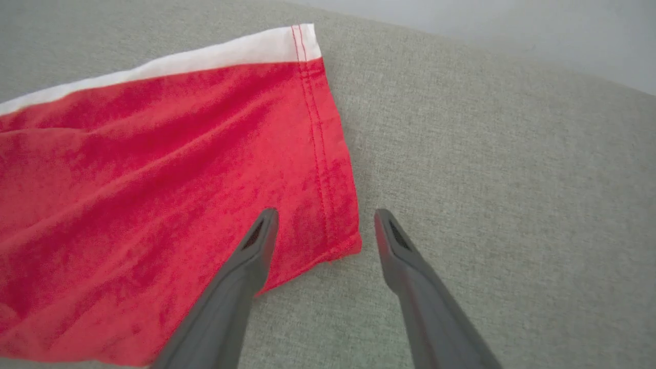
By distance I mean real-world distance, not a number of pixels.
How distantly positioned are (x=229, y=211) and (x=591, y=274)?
0.202 m

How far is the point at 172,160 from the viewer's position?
147 millimetres

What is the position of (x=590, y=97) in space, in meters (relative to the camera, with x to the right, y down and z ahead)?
(0.204, -0.083, 0.187)

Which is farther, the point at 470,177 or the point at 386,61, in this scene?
the point at 386,61

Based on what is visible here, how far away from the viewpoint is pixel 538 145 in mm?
166

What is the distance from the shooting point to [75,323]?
12.0 centimetres

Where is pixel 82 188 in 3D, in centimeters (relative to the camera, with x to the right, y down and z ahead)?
(-14.4, -0.9, 14.4)

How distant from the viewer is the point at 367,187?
0.154 metres

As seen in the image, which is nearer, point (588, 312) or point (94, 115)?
point (588, 312)

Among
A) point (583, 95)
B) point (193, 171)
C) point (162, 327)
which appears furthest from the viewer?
point (583, 95)

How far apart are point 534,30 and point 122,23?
0.451m

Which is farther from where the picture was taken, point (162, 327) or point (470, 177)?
point (470, 177)

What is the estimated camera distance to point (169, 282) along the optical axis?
0.128 m

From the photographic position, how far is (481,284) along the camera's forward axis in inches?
5.14

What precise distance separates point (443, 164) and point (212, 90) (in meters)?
0.159

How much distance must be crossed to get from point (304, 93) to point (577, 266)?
0.633 ft

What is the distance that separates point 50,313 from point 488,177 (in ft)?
0.822

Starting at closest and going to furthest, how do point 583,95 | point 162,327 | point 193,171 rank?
point 162,327 < point 193,171 < point 583,95

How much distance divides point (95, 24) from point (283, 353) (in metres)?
0.316

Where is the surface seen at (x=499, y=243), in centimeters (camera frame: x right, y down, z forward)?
(9.5, 2.2, 13.9)

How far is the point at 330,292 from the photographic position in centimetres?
13.0

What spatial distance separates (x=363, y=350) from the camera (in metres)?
0.120

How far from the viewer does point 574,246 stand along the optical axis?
0.138 m
